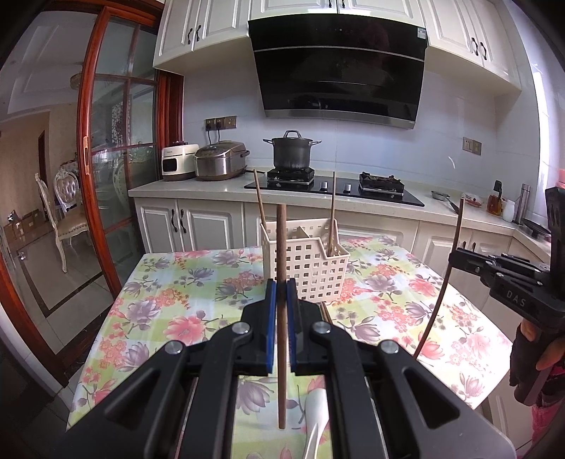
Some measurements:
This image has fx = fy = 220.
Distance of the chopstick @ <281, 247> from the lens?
around 14.1 centimeters
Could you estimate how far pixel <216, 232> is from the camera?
around 101.5 centimeters
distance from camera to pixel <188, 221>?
around 103.9 centimeters
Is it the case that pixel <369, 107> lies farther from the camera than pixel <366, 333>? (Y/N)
Y
